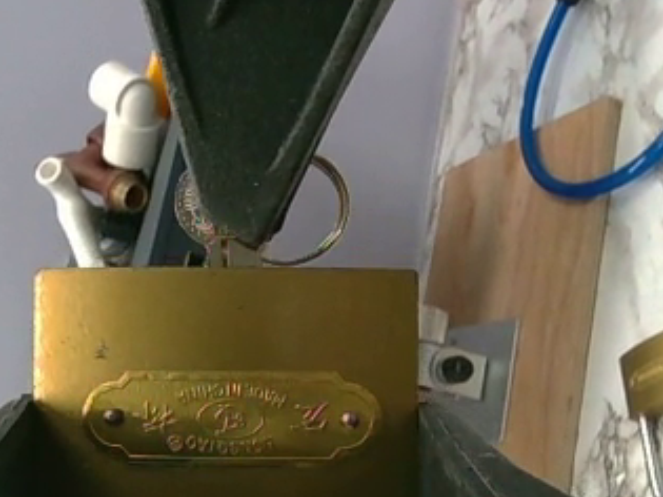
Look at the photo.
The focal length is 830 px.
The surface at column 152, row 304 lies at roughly 5.3 inches from the camera.
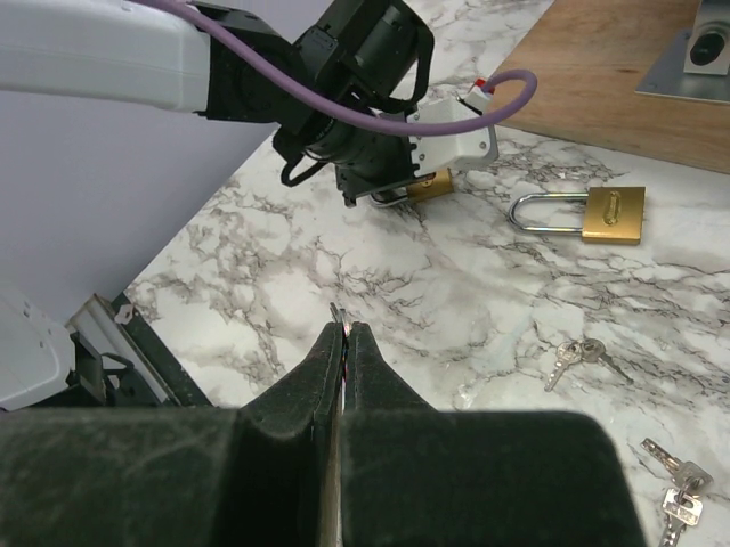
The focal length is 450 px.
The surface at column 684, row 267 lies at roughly 13.8 inches from the camera.
